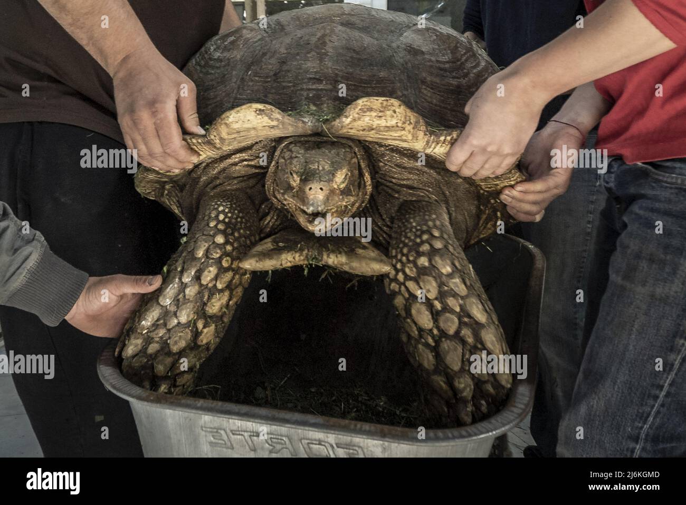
Prompt: Estimate depth: the giant tortoise. In cm, please. A rough figure will do. Say it as you would aloud.
Response: eighty-one centimetres

Prompt: Estimate depth: the metal tub. In cm, please. A rough figure will do. Say it as you would aloud.
Response: sixty-two centimetres

Prompt: Estimate depth: point (455, 311). In cm, please. A rough figure will do. Say it as you would aloud.
Response: seventy-nine centimetres

Prompt: Estimate depth: point (43, 384). In cm, please. A rough figure will do. Say it as you would aloud.
Response: ninety-eight centimetres

Prompt: Estimate depth: point (521, 84). In cm, please. A rough figure will do. Say it as you would aloud.
Response: seventy-two centimetres

